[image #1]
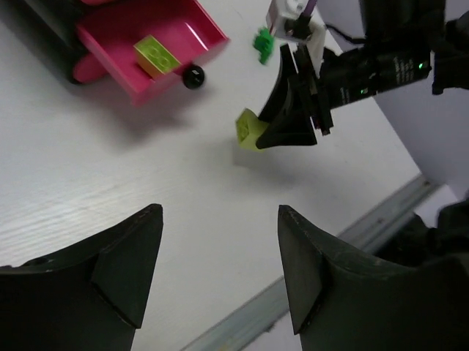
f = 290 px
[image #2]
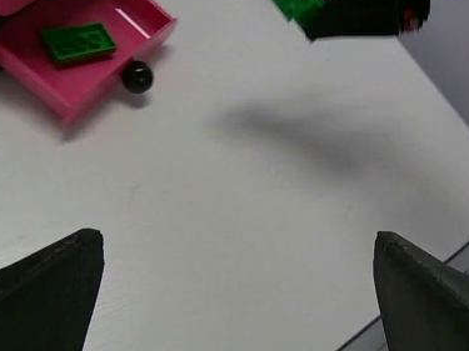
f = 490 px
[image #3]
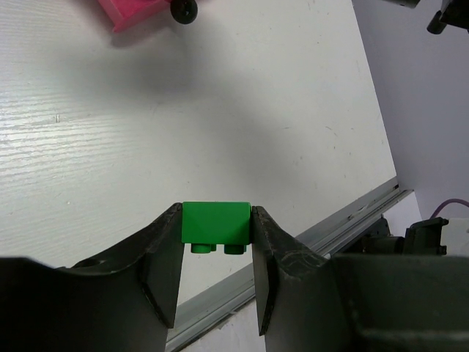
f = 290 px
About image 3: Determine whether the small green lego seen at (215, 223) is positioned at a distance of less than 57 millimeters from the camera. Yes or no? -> No.
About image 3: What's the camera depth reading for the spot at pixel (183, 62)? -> The scene depth at the spot at pixel (183, 62) is 335 millimeters.
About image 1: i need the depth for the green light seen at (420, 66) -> The distance between the lens and the green light seen at (420, 66) is 292 millimeters.
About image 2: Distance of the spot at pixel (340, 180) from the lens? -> Looking through the camera, the spot at pixel (340, 180) is about 551 millimeters away.
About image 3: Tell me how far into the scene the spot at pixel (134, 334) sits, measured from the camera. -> The distance from the camera to the spot at pixel (134, 334) comes out to 73 millimeters.
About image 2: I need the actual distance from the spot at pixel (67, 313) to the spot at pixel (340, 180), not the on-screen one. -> The distance from the spot at pixel (67, 313) to the spot at pixel (340, 180) is 458 millimeters.
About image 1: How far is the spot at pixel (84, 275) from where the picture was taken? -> The distance from the camera to the spot at pixel (84, 275) comes out to 71 millimeters.
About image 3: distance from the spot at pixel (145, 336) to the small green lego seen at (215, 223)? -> The direct distance between the spot at pixel (145, 336) and the small green lego seen at (215, 223) works out to 61 millimeters.
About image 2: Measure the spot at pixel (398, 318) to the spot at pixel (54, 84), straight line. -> From the spot at pixel (398, 318) to the spot at pixel (54, 84) it is 394 millimeters.
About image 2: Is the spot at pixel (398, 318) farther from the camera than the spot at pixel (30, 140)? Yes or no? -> No.
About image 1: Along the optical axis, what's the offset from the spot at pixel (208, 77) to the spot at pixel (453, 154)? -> The camera's distance to the spot at pixel (453, 154) is greater than its distance to the spot at pixel (208, 77) by 177 millimeters.
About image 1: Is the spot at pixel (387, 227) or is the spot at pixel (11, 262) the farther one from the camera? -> Looking at the spot at pixel (387, 227) and the spot at pixel (11, 262), the one further back is the spot at pixel (387, 227).
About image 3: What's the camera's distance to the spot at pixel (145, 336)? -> The camera is separated from the spot at pixel (145, 336) by 81 millimeters.
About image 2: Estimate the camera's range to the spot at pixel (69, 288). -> The depth of the spot at pixel (69, 288) is 126 millimeters.
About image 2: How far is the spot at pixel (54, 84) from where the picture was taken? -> The range from the camera to the spot at pixel (54, 84) is 439 millimeters.
